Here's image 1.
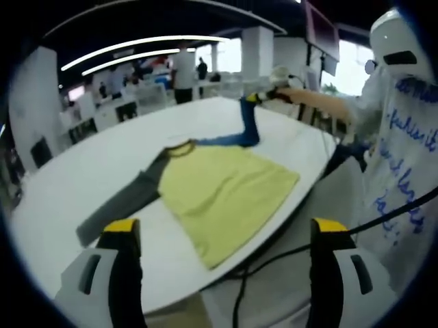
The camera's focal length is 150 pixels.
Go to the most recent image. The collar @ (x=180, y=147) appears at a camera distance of 56.5cm.
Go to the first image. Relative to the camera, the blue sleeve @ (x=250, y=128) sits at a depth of 57.9cm.
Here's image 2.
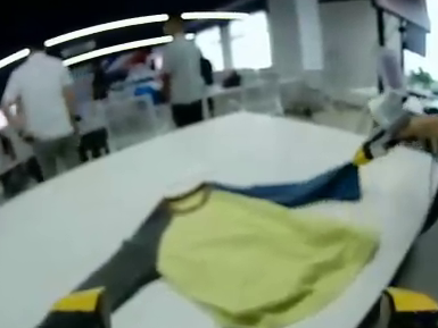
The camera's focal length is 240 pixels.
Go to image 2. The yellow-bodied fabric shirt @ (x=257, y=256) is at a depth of 37.7cm.
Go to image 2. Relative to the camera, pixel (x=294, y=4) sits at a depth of 363.6cm.
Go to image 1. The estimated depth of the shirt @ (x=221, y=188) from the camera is 39.9cm.
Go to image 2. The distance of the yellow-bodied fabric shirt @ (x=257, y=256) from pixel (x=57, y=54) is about 641.1cm.
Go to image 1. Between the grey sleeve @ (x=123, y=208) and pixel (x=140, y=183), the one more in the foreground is the grey sleeve @ (x=123, y=208).
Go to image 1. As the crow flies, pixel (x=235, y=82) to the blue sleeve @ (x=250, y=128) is 251.2cm.
